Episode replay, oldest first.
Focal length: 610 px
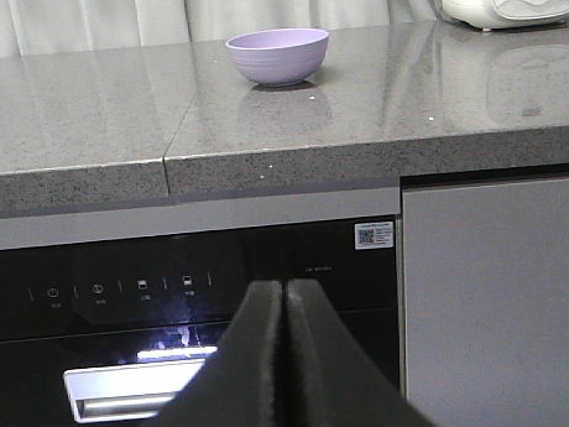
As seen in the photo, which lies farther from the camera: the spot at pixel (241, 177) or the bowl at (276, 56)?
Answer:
The bowl at (276, 56).
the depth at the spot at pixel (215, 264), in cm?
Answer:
Approximately 65.1 centimetres.
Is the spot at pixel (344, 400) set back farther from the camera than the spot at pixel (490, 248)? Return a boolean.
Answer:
False
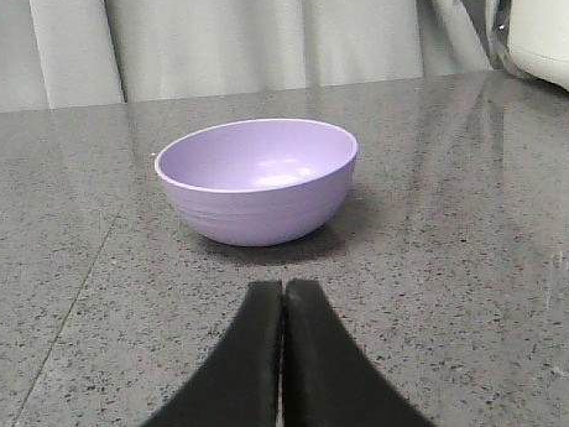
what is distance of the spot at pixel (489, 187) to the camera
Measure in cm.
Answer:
Approximately 46.3 centimetres.
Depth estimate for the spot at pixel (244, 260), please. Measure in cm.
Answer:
Approximately 39.2 centimetres.
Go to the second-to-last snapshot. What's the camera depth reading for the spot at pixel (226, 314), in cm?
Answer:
Approximately 67.9 centimetres.
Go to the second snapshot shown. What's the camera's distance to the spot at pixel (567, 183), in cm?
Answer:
Approximately 45.9 centimetres.
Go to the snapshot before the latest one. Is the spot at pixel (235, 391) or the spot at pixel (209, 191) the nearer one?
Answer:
The spot at pixel (235, 391).
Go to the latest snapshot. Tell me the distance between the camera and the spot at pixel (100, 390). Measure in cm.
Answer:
Approximately 29.6 centimetres.
